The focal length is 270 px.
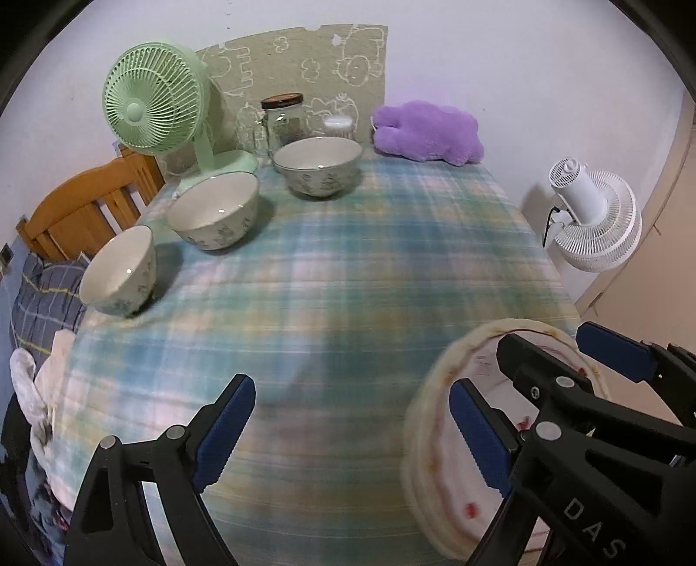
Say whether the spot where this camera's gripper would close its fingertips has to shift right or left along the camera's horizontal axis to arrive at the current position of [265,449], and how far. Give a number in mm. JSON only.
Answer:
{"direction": "left", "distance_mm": 69}

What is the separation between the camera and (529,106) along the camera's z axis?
389 millimetres

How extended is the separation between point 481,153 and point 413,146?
15.3cm

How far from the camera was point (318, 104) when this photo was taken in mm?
435

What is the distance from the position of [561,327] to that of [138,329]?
50.8cm

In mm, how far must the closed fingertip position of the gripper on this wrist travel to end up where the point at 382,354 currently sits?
110

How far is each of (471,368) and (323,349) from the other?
129mm

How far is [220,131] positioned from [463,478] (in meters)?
0.690

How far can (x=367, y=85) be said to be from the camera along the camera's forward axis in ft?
1.322

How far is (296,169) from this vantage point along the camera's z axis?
30.2 centimetres

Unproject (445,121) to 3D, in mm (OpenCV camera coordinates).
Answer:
(179, -343, 396)

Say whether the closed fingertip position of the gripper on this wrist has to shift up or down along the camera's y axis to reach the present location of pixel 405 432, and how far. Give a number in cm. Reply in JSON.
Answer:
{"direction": "down", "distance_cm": 6.9}

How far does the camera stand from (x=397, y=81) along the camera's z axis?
1.290 feet

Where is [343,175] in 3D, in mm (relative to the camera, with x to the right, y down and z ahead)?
(-10, -170, 325)

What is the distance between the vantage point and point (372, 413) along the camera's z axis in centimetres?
20.6

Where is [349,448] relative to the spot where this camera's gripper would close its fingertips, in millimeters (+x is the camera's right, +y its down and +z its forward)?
(-1, 79, 59)

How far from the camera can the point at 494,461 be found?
0.066m

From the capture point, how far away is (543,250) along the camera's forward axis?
319mm

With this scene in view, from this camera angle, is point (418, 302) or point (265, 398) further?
point (418, 302)

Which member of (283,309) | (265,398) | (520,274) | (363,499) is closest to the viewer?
(363,499)

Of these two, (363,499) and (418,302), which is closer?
(363,499)

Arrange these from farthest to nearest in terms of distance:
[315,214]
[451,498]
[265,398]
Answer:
[315,214] → [265,398] → [451,498]

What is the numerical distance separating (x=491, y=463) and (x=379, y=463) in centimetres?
13.7

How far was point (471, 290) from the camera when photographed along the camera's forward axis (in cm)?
27.7

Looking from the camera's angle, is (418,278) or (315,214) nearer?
(418,278)

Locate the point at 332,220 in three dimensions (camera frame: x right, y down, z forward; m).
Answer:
(-0.024, -0.112, 0.345)

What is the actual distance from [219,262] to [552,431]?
34.8cm
